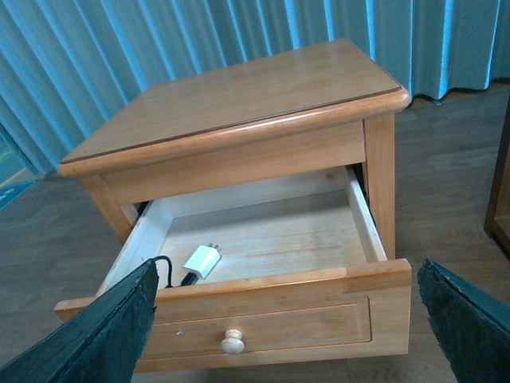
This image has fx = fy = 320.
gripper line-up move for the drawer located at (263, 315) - 1 mm left, 194 mm down
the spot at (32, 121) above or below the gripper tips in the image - above
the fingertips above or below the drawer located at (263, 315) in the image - above
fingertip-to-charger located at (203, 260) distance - 392 mm
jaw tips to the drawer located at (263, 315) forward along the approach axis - 139 mm
